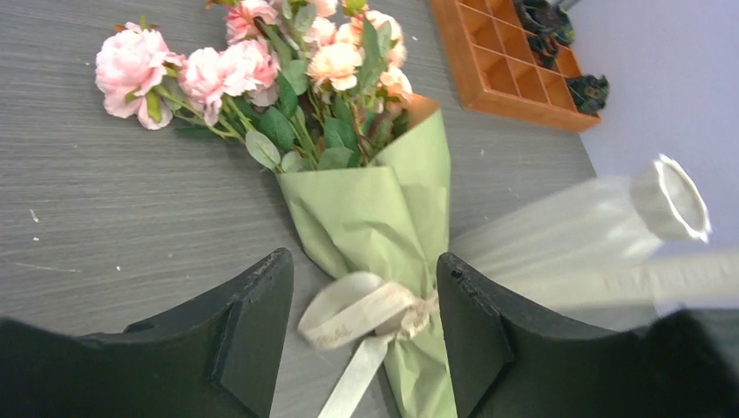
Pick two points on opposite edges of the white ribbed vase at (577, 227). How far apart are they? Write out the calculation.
Actual span ≈ 7.1 cm
Opposite edges: (566, 190), (589, 267)
Apparent span = √((589 - 566)² + (267 - 190)²) = 80 px
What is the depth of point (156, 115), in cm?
32.3
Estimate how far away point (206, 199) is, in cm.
33.8
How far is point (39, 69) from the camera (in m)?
0.306
